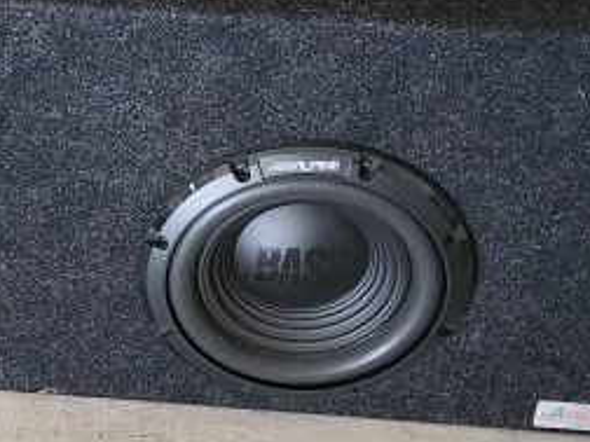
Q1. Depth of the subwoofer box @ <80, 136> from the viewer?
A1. 2.08 m, roughly.

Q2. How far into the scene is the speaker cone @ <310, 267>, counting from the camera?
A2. About 2.21 m.

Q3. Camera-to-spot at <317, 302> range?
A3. 2.26 m.

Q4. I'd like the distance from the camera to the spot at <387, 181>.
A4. It's 2.07 m away.

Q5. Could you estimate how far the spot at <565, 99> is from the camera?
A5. It's about 2.01 m away.

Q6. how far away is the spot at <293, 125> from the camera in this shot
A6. It's 2.05 m away.

